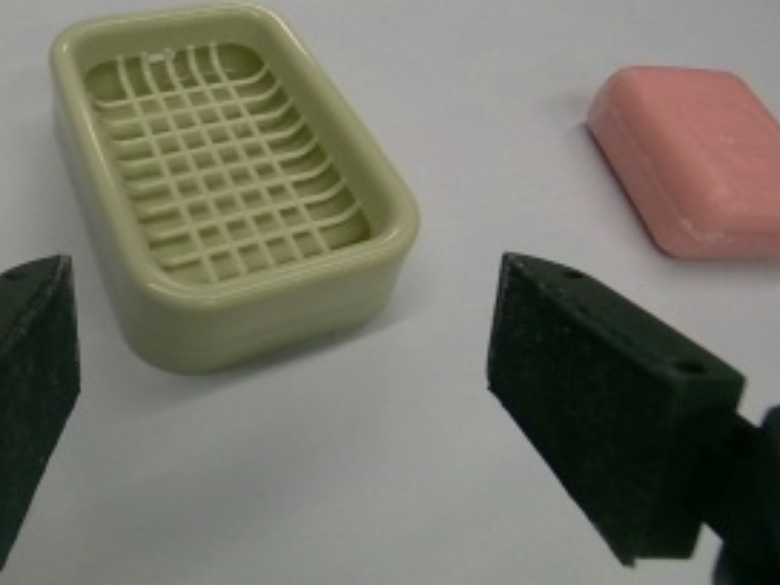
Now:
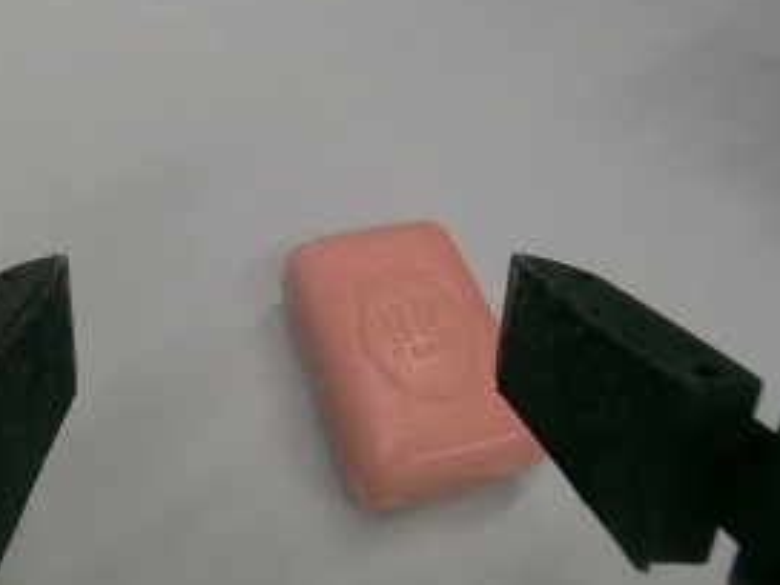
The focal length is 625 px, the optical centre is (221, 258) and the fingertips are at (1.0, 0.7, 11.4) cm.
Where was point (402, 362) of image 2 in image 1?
[726, 148]
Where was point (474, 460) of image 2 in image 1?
out of view
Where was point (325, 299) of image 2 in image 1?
[654, 102]
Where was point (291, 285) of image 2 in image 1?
[612, 96]
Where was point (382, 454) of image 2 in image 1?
[714, 199]
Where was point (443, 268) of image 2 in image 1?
[745, 100]
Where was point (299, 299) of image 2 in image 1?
[625, 103]
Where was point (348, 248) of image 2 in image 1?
[666, 74]
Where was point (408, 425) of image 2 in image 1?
[734, 186]
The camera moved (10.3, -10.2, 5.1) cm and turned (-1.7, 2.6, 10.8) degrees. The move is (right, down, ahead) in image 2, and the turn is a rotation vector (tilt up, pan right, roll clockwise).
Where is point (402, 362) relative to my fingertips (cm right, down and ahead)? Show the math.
Same point in image 1: (726, 148)
Lens distortion: small
Without the rotation = (726, 148) rotated by (1.7, -2.6, -10.8) degrees = (654, 45)
Shift in y = 45 - 362 = -317 px
Pixels from centre = 45 - 258 = -213 px
Depth = (focal length * move down - pixels from centre * move ahead) / shift = (625 * (-10.2) - (-213) * 5.1) / (-317) = (-6375 - (-1086.3)) / (-317) = -5288.7 / (-317) = 16.7 cm
Right of the camera = (x - centre x) * depth / focal length = (402 - 221) * 16.7 / 625 = 4.8 cm
Down from the camera = (y - centre y) * depth / focal length = (362 - 258) * 16.7 / 625 = 2.8 cm
From the fingertips = (right, down, depth) - fingertips = (4.8, 2.8, 16.7) - (1.0, 0.7, 11.4) = (3.8, 2.1, 5.3) cm
Would the fingertips close on that exact spot? no
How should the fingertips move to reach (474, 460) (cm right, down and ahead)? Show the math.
Same point in image 1: out of view, so can't triangulate
Depth: about 15.3 cm
Right of the camera = (x - centre x) * depth / focal length = (474 - 221) * 15.3 / 625 = 6.2 cm
Down from the camera = (y - centre y) * depth / focal length = (460 - 258) * 15.3 / 625 = 4.9 cm
From the fingertips = (right, down, depth) - fingertips = (6.2, 4.9, 15.3) - (1.0, 0.7, 11.4) = (5.2, 4.2, 3.9) cm
Would the fingertips close on that exact spot? no
